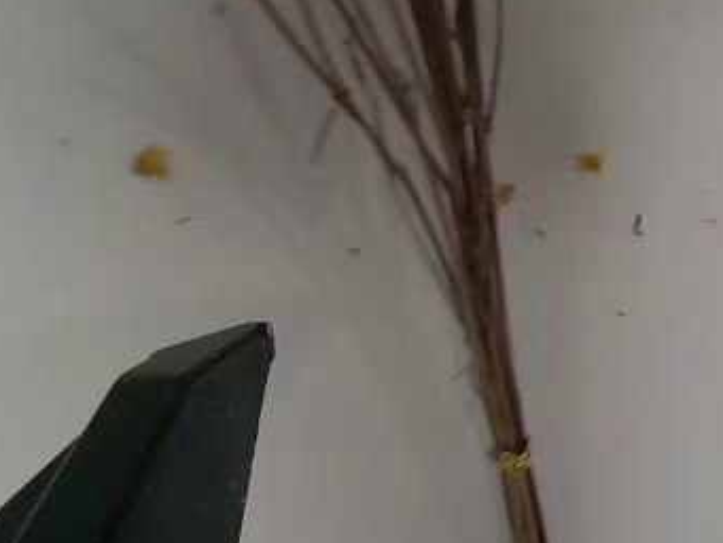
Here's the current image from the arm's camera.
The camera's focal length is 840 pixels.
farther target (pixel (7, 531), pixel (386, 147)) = pixel (386, 147)
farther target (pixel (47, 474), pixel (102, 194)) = pixel (102, 194)
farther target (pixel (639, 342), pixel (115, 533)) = pixel (639, 342)
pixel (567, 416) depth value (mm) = 168
